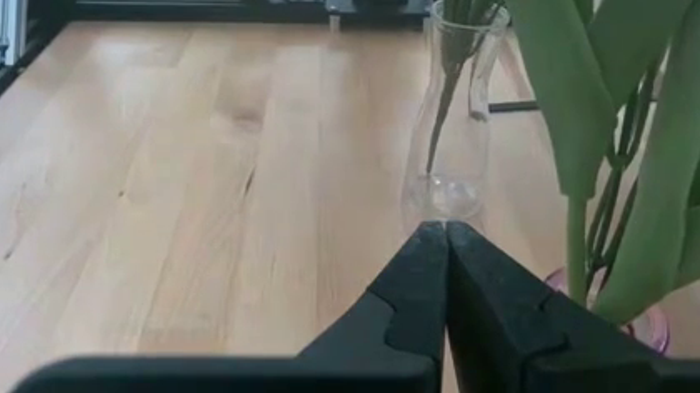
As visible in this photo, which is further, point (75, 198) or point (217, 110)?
point (217, 110)

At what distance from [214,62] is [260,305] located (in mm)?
308

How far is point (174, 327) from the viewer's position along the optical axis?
1.021 ft

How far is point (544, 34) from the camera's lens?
100 millimetres

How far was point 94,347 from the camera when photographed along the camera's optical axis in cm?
30.2

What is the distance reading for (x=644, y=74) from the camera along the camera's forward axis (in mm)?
101

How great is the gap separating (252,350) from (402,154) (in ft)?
0.657

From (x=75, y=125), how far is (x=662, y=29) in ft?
1.514

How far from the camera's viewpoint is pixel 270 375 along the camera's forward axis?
1.41 inches

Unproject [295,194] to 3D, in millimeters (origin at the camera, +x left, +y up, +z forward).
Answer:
(38, 3, 397)

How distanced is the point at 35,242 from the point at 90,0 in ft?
1.206

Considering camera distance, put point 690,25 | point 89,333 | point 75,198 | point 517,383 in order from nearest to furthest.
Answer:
point 517,383 → point 690,25 → point 89,333 → point 75,198

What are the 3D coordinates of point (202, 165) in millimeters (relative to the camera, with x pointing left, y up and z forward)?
(111, 24, 419)

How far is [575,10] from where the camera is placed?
0.318ft

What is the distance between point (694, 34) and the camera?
9.2 cm

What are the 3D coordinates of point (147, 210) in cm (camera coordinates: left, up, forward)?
(13.7, -0.9, 38.2)

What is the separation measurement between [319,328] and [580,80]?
0.237 m

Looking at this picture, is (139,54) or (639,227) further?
(139,54)

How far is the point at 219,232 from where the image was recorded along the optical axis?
36.7 cm

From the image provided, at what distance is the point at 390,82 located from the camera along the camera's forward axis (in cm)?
52.0

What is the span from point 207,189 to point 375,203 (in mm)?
122

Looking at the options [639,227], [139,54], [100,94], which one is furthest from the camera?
[139,54]

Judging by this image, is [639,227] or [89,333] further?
[89,333]
